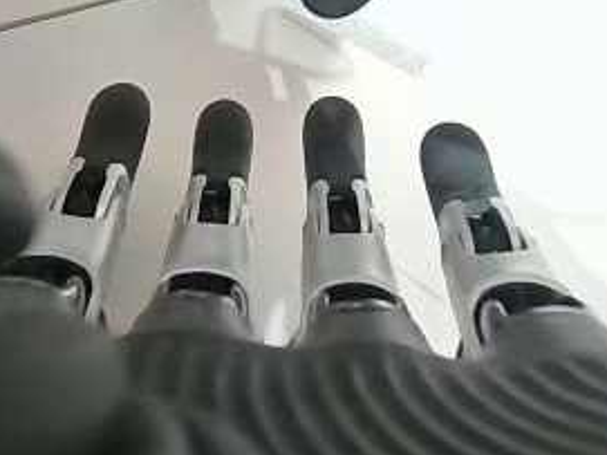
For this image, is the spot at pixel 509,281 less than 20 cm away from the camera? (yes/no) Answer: Yes
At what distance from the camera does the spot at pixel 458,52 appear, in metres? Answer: Approximately 0.573 m
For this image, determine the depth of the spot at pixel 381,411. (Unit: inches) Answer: Approximately 2.7 in
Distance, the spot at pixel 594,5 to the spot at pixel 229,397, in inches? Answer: Approximately 22.8 in
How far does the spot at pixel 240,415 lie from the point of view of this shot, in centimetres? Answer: Approximately 6.7 cm
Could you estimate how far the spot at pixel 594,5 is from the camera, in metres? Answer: Approximately 0.555 m
